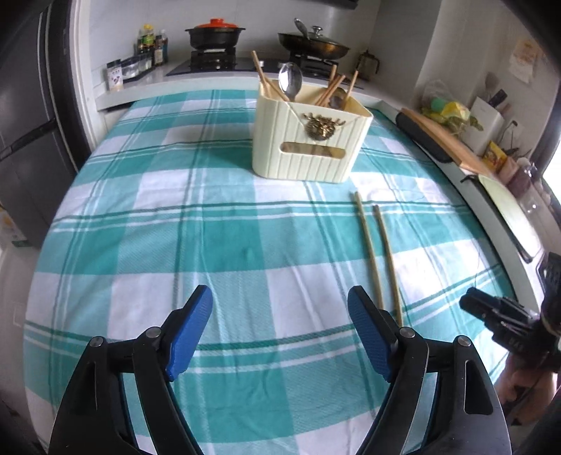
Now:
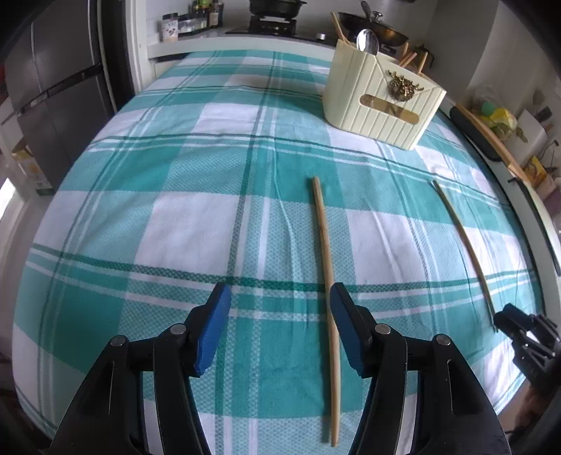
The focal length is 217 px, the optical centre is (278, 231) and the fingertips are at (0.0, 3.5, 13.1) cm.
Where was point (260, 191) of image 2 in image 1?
[190, 267]
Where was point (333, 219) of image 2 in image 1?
[253, 282]
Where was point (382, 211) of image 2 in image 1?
[303, 264]
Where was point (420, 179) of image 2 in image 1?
[351, 214]
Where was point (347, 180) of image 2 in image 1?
[269, 238]
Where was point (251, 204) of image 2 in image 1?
[184, 280]
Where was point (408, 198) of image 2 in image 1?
[334, 241]
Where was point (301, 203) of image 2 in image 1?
[224, 272]
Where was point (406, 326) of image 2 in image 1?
[329, 367]
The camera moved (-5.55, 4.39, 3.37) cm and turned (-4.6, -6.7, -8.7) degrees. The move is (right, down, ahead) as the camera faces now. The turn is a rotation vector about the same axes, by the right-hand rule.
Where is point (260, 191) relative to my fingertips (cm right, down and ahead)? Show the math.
Match in image 1: (190, 267)
Lens distortion: small
Without the rotation = (190, 267) rotated by (4.6, 6.7, 8.7) degrees = (216, 237)
Disparity in y = 237 - 191 = 46 px
Pixels from centre = 237 - 231 = 6 px
Depth = (focal length · move down - pixels from centre · move ahead) / disparity = (217 · 4.39 - 6 · 3.37) / 46 = (952.63 - 20.22) / 46 = 932.41 / 46 = 20.3 cm
Right of the camera = (x - centre x) · depth / focal length = (260 - 278) · 20.3 / 217 = -1.7 cm
Down from the camera = (y - centre y) · depth / focal length = (191 - 231) · 20.3 / 217 = -3.7 cm
Offset = (right, down, depth) - fingertips = (-1.7, -3.7, 20.3) - (0.0, 3.5, 13.1) = (-1.7, -7.2, 7.2) cm
Between the fingers? no
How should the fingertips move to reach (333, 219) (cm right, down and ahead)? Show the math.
Match in image 1: (253, 282)
Lens distortion: small
Without the rotation = (253, 282) rotated by (4.6, 6.7, 8.7) degrees = (273, 261)
Disparity in x = 273 - 333 = -60 px
Pixels from centre = 273 - 278 = -5 px
Depth = (focal length · move right - pixels from centre · move ahead) / disparity = (217 · (-5.55) - (-5) · 3.37) / (-60) = (-1204.35 - (-16.85)) / (-60) = -1187.5 / (-60) = 19.8 cm
Right of the camera ≈ 5.1 cm
Down from the camera ≈ -1.2 cm
Offset = (right, down, depth) - fingertips = (5.1, -1.2, 19.8) - (0.0, 3.5, 13.1) = (5.1, -4.7, 6.7) cm
Between the fingers? no
